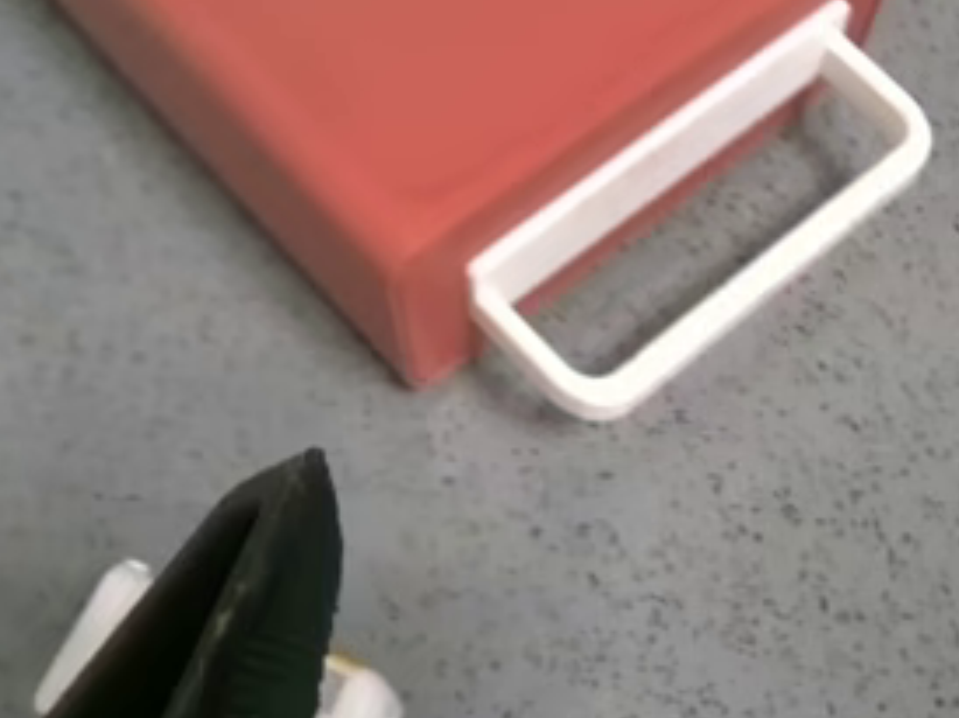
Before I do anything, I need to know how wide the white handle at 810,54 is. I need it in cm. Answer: The estimated width of the white handle at 810,54 is 5.8cm.
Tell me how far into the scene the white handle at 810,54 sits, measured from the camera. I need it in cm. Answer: From the lens, the white handle at 810,54 is about 35.0cm away.
